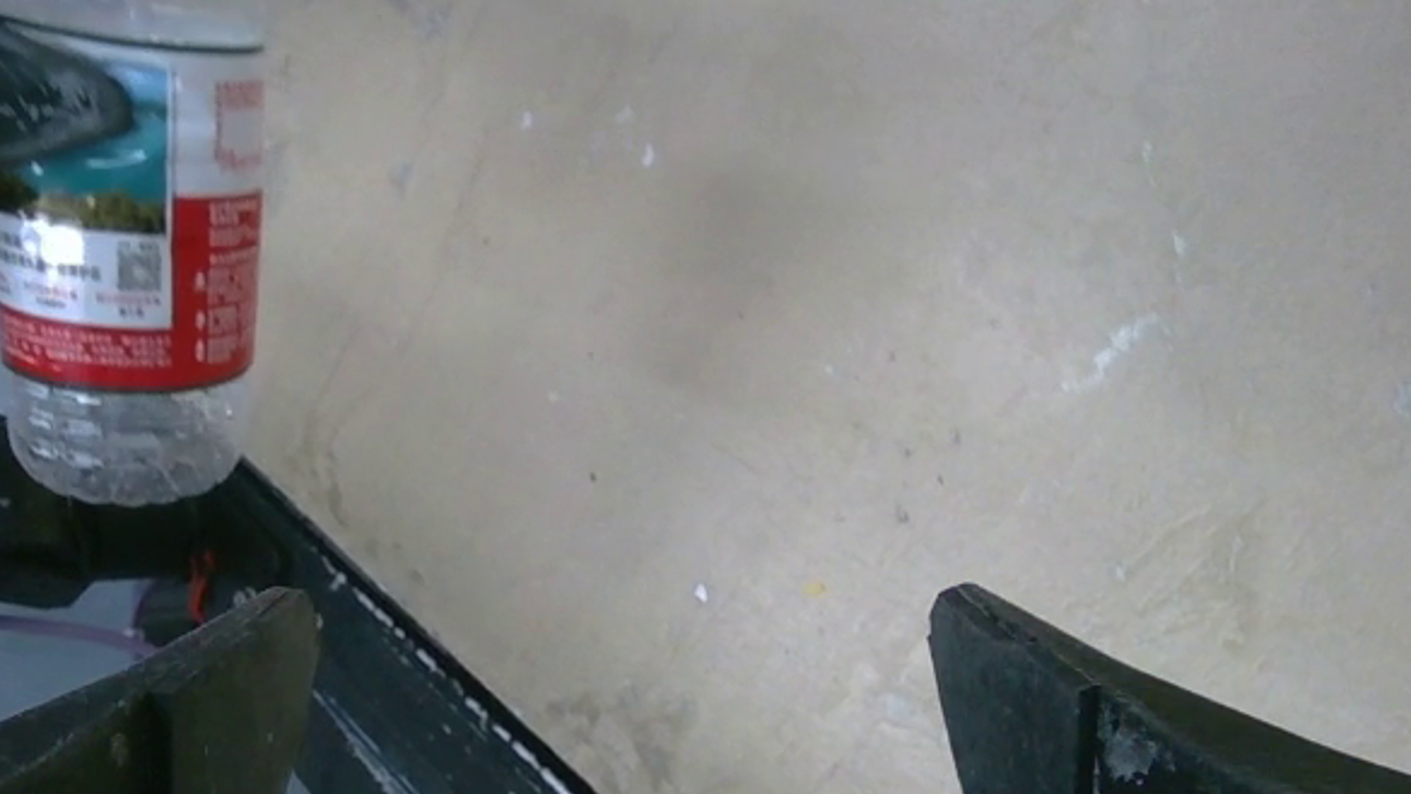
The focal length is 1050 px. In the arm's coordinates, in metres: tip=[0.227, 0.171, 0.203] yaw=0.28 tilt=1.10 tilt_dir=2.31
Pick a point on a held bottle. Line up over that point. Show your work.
Held bottle: pixel (119, 213)
Spot straight below the gripper: (1076, 562)
Gap right in the picture ≈ -0.162 m
Gap up in the picture ≈ 0.087 m
Picture right, in the arm's axes = (cos(yaw), sin(yaw)) = (cos(0.28), sin(0.28)) = (0.961, 0.276)
Picture up, in the arm's axes = (-sin(yaw), cos(yaw)) = (-0.276, 0.961)
Move = gap right * picture right + gap up * picture up = -0.162 * (0.961, 0.276) + 0.087 * (-0.276, 0.961) = (-0.180, 0.039) m
Target = tip + move = (0.227, 0.171) + (-0.180, 0.039) = (0.047, 0.210) m
Length of the move = sqrt((-0.180)^2 + 0.039^2) = 0.184 m
Lined up to begin with (within 0.02 m)? 0.184 >= 0.02, so no
